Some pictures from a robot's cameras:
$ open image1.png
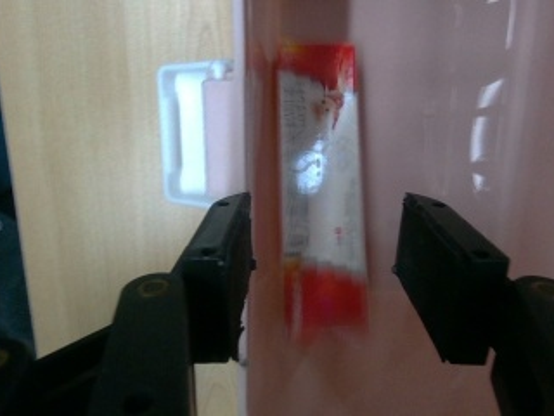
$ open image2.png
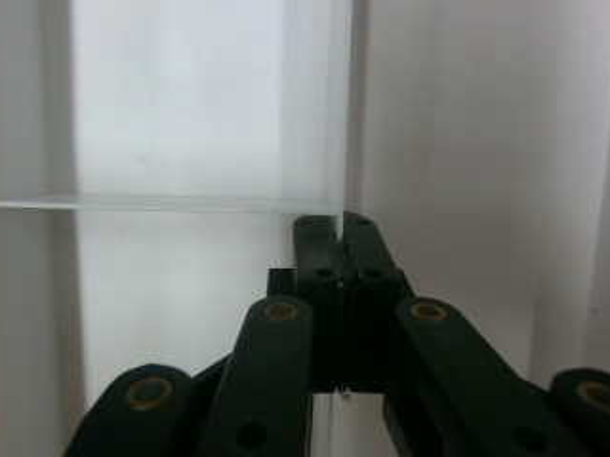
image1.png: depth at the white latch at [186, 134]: 232 mm
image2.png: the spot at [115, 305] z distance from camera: 168 mm
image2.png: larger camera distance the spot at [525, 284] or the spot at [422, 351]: the spot at [525, 284]
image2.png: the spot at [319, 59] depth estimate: 160 mm
